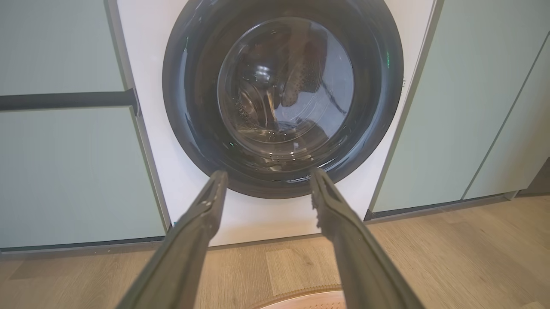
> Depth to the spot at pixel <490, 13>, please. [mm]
It's roughly 494 mm from the lens.
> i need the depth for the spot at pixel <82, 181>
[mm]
The spot at pixel <82, 181> sits about 470 mm away.
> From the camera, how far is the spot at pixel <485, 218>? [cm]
The camera is 83.3 cm from the spot at pixel <485, 218>.
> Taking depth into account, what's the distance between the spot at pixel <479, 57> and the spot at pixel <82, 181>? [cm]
Somewhere around 104.8 cm.
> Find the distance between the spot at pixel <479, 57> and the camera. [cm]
Depth: 54.1 cm.
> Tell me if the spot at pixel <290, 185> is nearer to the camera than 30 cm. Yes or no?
No.
